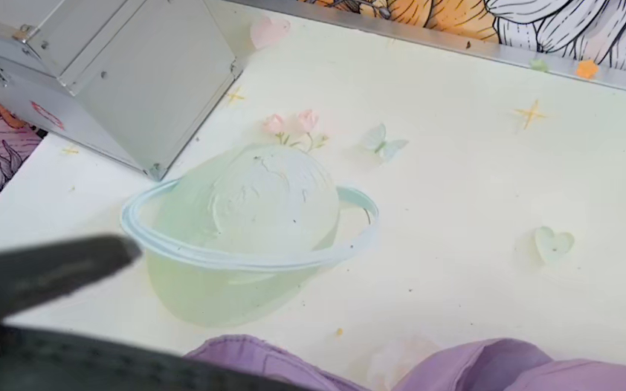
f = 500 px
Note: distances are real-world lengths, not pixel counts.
Input: distance between the spot at pixel (483, 383) and the spot at pixel (114, 180)?
Output: 45.1 centimeters.
Input: How far apart, point to point, are the spot at pixel (543, 236) and the spot at pixel (553, 320)?
Output: 7.4 centimeters.
Input: What's the depth of the spot at pixel (543, 236) in this frame?
Output: 40.7 centimeters.
Input: Order the spot at pixel (483, 383) and the spot at pixel (507, 67) by distance to the camera: which is closest?
Output: The spot at pixel (483, 383).
